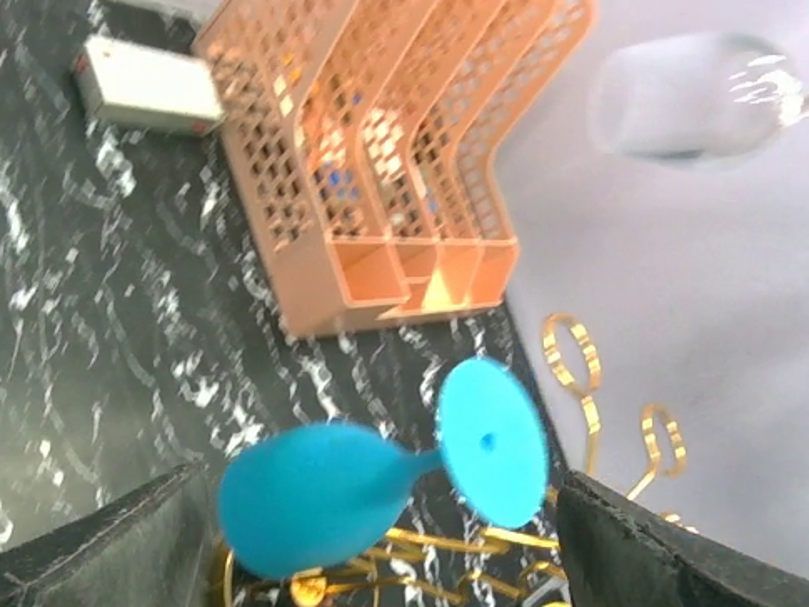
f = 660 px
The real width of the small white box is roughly 70mm.
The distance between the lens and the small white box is 541mm.
